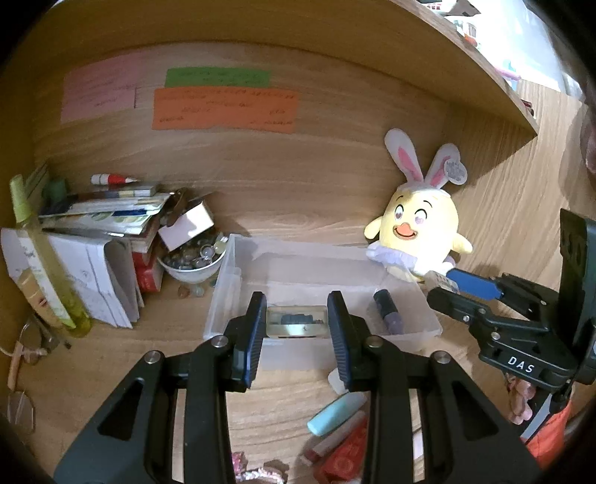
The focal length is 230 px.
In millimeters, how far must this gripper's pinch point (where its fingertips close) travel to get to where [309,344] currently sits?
86

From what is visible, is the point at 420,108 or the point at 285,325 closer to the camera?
the point at 285,325

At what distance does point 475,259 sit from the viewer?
1.090ft

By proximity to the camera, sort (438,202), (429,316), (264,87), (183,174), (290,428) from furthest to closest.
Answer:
(438,202) > (183,174) > (264,87) > (429,316) > (290,428)

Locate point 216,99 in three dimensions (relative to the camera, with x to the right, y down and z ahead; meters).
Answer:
(-0.112, -0.193, 0.256)

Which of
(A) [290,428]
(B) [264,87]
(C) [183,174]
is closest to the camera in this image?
(A) [290,428]

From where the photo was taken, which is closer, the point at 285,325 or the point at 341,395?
the point at 285,325

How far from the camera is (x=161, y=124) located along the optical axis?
248mm

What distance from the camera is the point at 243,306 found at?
0.977ft

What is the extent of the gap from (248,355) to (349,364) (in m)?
0.034

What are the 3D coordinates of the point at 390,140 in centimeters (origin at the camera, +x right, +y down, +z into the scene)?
(16.4, -17.6, 35.3)

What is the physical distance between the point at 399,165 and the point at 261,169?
25.1cm

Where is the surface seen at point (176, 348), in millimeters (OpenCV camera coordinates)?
(-146, 129, 224)

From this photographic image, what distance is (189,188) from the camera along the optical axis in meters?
0.315

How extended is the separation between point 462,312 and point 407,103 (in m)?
0.373

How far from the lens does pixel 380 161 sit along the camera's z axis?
15.23 inches

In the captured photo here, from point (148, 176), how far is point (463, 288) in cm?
41.9

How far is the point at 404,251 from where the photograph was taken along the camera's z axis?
1.144 ft

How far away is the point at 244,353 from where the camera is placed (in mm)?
69

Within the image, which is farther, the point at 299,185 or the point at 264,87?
the point at 299,185

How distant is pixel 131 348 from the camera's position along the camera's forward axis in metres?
0.201

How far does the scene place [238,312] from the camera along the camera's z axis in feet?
0.949

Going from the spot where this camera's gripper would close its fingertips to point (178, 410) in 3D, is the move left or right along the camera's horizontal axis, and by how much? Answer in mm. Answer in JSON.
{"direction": "left", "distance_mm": 123}

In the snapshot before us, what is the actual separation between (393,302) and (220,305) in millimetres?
243

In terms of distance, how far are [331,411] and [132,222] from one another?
28.5cm

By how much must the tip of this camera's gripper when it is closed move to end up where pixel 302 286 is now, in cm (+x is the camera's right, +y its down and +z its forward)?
(0.7, 3.7, 22.3)

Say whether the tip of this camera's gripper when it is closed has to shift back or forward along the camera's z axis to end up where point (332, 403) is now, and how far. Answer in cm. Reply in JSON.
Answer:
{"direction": "forward", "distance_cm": 6.4}
